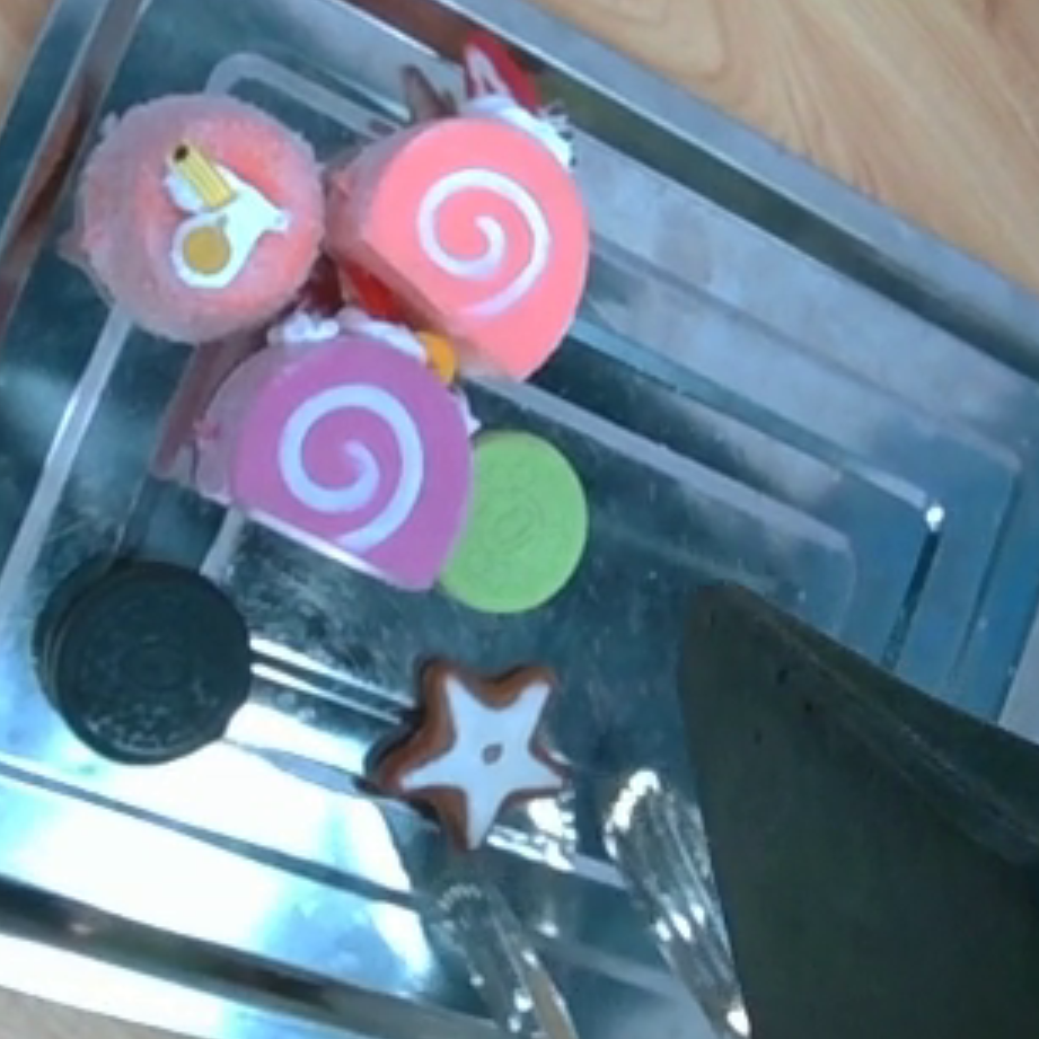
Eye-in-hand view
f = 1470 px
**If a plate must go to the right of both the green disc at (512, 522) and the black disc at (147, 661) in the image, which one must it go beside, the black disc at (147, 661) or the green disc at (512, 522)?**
The green disc

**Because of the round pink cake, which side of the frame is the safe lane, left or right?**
Right

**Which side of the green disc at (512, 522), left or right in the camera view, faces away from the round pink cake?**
Right

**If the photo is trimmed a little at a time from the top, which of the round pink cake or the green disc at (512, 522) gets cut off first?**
The round pink cake

